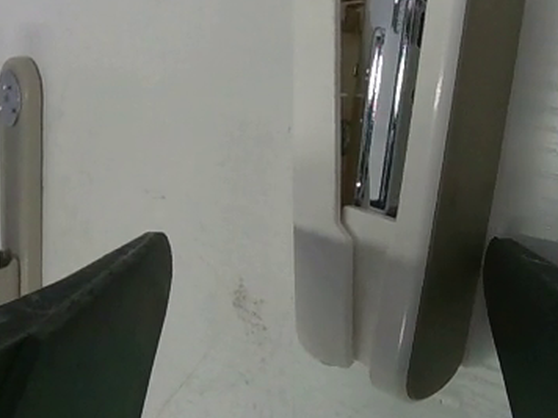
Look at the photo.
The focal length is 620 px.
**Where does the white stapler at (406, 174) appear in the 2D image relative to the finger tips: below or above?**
above

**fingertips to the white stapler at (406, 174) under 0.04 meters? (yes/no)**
yes

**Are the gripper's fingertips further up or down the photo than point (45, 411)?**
up

